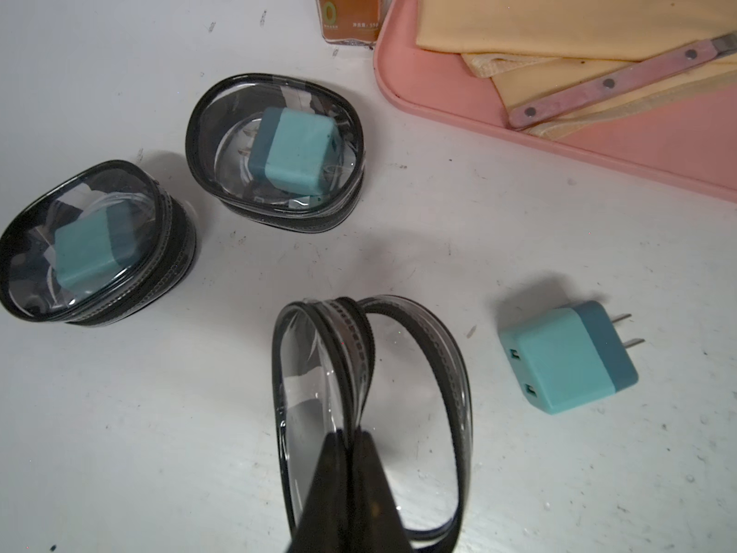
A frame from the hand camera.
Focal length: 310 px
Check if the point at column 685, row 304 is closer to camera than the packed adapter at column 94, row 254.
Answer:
Nope
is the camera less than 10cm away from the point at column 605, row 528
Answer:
Nope
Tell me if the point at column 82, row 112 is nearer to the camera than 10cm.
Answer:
Nope
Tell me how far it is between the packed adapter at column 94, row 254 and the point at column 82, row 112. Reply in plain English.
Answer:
roughly 13.4cm
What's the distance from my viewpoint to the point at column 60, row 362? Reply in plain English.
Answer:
It's roughly 18.9cm from the lens.
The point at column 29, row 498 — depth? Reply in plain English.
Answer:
It's 17.8cm away.
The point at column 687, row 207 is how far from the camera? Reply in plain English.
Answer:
Depth: 19.6cm.
